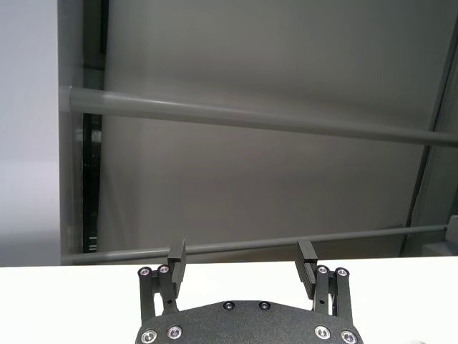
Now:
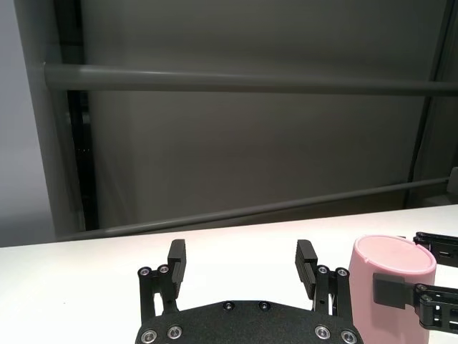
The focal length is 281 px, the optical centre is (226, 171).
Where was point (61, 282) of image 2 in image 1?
[67, 308]
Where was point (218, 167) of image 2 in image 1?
[222, 197]
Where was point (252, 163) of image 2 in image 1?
[256, 196]
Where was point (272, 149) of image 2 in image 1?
[275, 184]
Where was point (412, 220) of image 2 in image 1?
[417, 268]
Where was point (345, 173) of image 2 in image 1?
[345, 213]
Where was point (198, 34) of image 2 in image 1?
[215, 70]
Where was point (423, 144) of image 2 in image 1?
[422, 190]
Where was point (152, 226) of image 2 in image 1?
[153, 252]
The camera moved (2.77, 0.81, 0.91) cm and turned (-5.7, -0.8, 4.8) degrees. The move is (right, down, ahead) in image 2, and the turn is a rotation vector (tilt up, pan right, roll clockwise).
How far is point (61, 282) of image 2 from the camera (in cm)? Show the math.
Match in image 1: (67, 308)
Lens distortion: small
Corrected for the turn = (67, 308) rotated by (5.7, 0.8, -4.8) degrees = (89, 286)
Shift in x = 89 - 61 = 28 px
Pixels from centre = 89 - 226 = -137 px
Depth = (focal length * move right - pixels from centre * move ahead) / shift = (281 * 2.77 - (-137) * 0.91) / 28 = (778.37 - (-124.67)) / 28 = 903.04 / 28 = 32.3 cm
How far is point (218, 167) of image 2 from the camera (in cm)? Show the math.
Match in image 1: (222, 197)
Lens distortion: small
Corrected for the turn = (222, 197) rotated by (5.7, 0.8, -4.8) degrees = (227, 169)
Shift in x = 227 - 218 = 9 px, too small to triangulate
Estimated depth ~ 90.1 cm
